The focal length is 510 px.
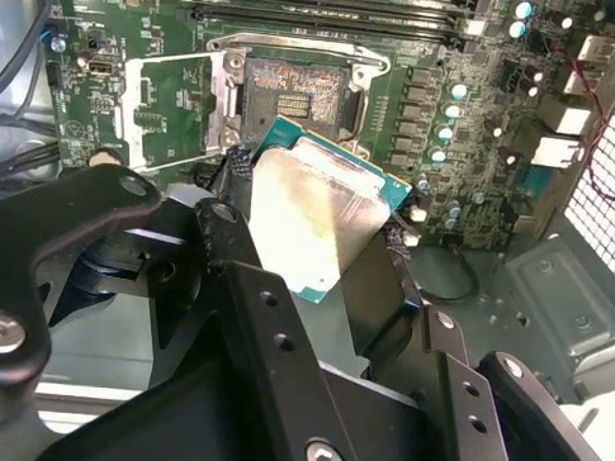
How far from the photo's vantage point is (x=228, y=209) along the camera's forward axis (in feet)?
0.375

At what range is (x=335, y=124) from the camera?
303mm

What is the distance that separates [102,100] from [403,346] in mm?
252

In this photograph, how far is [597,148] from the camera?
0.916 feet

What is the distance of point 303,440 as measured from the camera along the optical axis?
62 mm

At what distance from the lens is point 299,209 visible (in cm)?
14.1

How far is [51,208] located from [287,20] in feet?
0.721

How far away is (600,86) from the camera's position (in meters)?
0.278

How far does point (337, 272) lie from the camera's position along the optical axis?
149mm

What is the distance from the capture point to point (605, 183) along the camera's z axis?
27.1 cm

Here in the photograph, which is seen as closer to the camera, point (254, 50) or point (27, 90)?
point (254, 50)

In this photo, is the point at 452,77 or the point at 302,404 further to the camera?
the point at 452,77

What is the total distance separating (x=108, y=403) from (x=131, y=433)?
0.179 metres

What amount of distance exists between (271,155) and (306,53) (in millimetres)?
165

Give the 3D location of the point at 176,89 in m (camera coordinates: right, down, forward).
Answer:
(-0.076, -0.082, 0.291)

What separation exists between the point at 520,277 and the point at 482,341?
0.044 metres

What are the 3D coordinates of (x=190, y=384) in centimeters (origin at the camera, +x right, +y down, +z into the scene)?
(-1.7, 2.2, 7.1)

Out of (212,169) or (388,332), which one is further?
(212,169)

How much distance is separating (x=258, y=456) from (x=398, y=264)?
7.9 centimetres

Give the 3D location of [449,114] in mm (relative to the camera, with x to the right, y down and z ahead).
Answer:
(82, -67, 298)

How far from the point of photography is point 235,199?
0.125 m

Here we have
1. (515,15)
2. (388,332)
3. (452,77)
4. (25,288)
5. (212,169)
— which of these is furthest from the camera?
(212,169)

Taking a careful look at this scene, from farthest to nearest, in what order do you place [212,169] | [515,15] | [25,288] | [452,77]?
[212,169]
[452,77]
[515,15]
[25,288]
